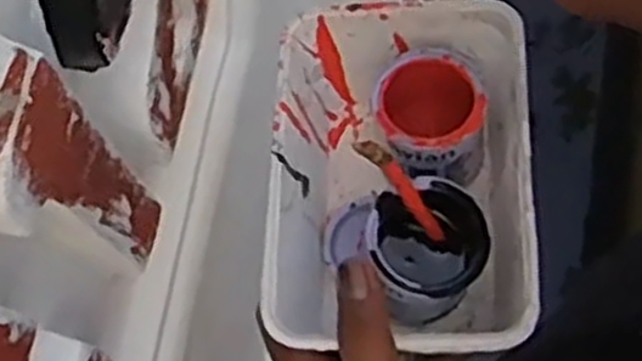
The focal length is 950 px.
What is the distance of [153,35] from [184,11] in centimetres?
5.5

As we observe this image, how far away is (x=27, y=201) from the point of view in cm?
28.2

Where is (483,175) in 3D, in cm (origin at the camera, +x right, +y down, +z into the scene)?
(8.7, -0.3, 50.4)

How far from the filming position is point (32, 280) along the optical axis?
0.354 meters

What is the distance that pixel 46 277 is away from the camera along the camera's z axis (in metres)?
0.374

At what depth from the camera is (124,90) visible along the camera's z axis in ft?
1.319

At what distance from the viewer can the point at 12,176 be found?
0.271 m

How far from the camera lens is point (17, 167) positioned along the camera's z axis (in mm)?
272

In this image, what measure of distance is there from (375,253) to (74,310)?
135 millimetres

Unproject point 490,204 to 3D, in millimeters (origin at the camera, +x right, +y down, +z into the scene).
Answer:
(89, 13, 497)

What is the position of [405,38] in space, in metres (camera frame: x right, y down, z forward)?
(0.043, -0.073, 0.485)

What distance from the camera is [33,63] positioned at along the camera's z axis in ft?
0.890

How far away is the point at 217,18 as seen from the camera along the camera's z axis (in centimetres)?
53.3

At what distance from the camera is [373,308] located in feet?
1.300

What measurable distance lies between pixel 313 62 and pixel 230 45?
6.4 centimetres

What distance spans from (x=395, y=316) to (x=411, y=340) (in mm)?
69

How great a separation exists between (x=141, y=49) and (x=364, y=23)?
0.430 feet

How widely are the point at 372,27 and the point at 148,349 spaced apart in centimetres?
20.7
